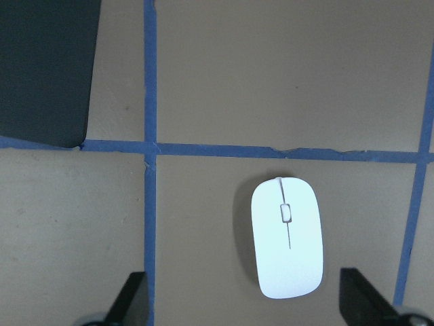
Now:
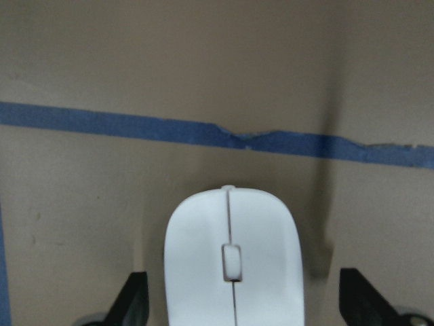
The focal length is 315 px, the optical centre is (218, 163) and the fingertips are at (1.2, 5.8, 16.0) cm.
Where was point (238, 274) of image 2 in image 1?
[289, 218]
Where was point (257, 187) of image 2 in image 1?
[291, 177]
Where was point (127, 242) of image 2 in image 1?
[225, 212]
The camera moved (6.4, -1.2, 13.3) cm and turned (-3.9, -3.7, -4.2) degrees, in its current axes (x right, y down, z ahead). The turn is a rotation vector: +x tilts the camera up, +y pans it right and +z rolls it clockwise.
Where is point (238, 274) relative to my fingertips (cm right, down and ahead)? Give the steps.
In image 1: (289, 218)
Lens distortion: small
Without the rotation = (289, 218) rotated by (3.9, 3.7, 4.2) degrees = (306, 203)
Disparity in y = 203 − 274 = -71 px
Pixels from centre = 203 − 163 = 40 px
Depth = (focal length × move down − pixels from centre × move ahead) ÷ disparity = (315 × (-1.2) − 40 × 13.3) ÷ (-71) = (-378 − 532) ÷ (-71) = -910 ÷ (-71) = 12.8 cm
Right of the camera = (x − centre x) × depth ÷ focal length = (238 − 218) × 12.8 ÷ 315 = 0.8 cm
Down from the camera = (y − centre y) × depth ÷ focal length = (274 − 163) × 12.8 ÷ 315 = 4.5 cm
Offset = (right, down, depth) − fingertips = (0.8, 4.5, 12.8) − (1.2, 5.8, 16.0) = (-0.4, -1.3, -3.2) cm
Would the fingertips close on that exact spot? maybe
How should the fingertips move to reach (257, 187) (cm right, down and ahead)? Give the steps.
In image 1: (291, 177)
Lens distortion: small
Without the rotation = (291, 177) rotated by (3.9, 3.7, 4.2) degrees = (312, 162)
Disparity in x = 312 − 257 = 55 px
Pixels from centre = 312 − 218 = 94 px
Depth = (focal length × move right − pixels from centre × move ahead) ÷ disparity = (315 × 6.4 − 94 × 13.3) ÷ 55 = (2016 − 1250.2) ÷ 55 = 765.8 ÷ 55 = 13.9 cm
Right of the camera = (x − centre x) × depth ÷ focal length = (257 − 218) × 13.9 ÷ 315 = 1.7 cm
Down from the camera = (y − centre y) × depth ÷ focal length = (187 − 163) × 13.9 ÷ 315 = 1.1 cm
Offset = (right, down, depth) − fingertips = (1.7, 1.1, 13.9) − (1.2, 5.8, 16.0) = (0.5, -4.7, -2.1) cm
Would the fingertips close on that exact spot? no
